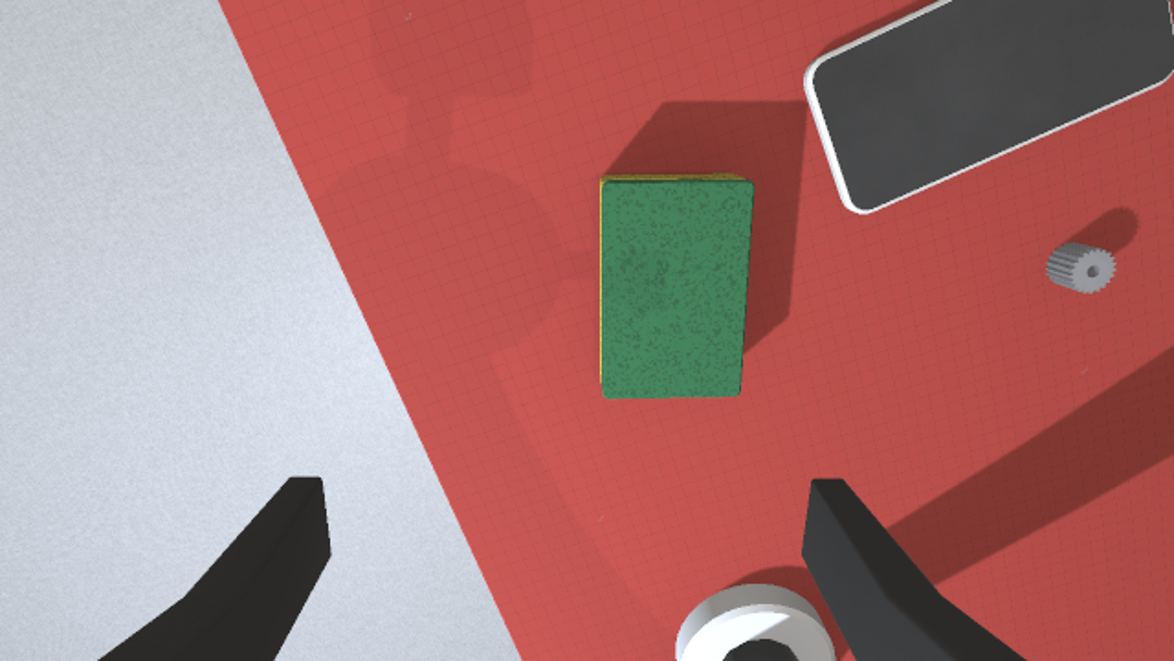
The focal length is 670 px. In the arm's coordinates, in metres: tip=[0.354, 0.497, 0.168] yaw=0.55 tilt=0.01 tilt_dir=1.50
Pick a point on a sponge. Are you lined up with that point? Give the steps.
Sponge: at (674, 283)
Spot straight below the gripper: (569, 258)
Gap right in the picture ≈ 0.048 m
Gap up in the picture ≈ -0.005 m
Picture right, in the arm's axes = (cos(yaw), sin(yaw)) = (cos(0.55), sin(0.55)) = (0.853, 0.523)
Picture up, in the arm's axes = (-sin(yaw), cos(yaw)) = (-0.523, 0.853)
Move = gap right * picture right + gap up * picture up = 0.048 * (0.853, 0.523) + (-0.005) * (-0.523, 0.853) = (0.044, 0.021) m
Goal = tip + move = (0.354, 0.497) + (0.044, 0.021) = (0.398, 0.518) m
Length of the move = sqrt(0.044^2 + 0.021^2) = 0.049 m
Lined up (within 0.02 m)? 0.049 >= 0.02, so no
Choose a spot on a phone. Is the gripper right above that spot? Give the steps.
Phone: at (976, 85)
Spot straight below the gripper: (569, 258)
Gap right in the picture ≈ 0.183 m
Gap up in the picture ≈ 0.082 m
Picture right, in the arm's axes = (cos(yaw), sin(yaw)) = (cos(0.55), sin(0.55)) = (0.853, 0.523)
Picture up, in the arm's axes = (-sin(yaw), cos(yaw)) = (-0.523, 0.853)
Move = gap right * picture right + gap up * picture up = 0.183 * (0.853, 0.523) + 0.082 * (-0.523, 0.853) = (0.113, 0.166) m
Goal = tip + move = (0.354, 0.497) + (0.113, 0.166) = (0.467, 0.663) m
Length of the move = sqrt(0.113^2 + 0.166^2) = 0.201 m
Lined up (within 0.02 m)? 0.201 >= 0.02, so no
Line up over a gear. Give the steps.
Gear: at (1081, 267)
Spot straight below the gripper: (569, 258)
Gap right in the picture ≈ 0.243 m
Gap up in the picture ≈ 0.001 m
Picture right, in the arm's axes = (cos(yaw), sin(yaw)) = (cos(0.55), sin(0.55)) = (0.853, 0.523)
Picture up, in the arm's axes = (-sin(yaw), cos(yaw)) = (-0.523, 0.853)
Move = gap right * picture right + gap up * picture up = 0.243 * (0.853, 0.523) + 0.001 * (-0.523, 0.853) = (0.207, 0.128) m
Goal = tip + move = (0.354, 0.497) + (0.207, 0.128) = (0.561, 0.625) m
Length of the move = sqrt(0.207^2 + 0.128^2) = 0.243 m
Lined up to begin with (within 0.02 m)? 0.243 >= 0.02, so no
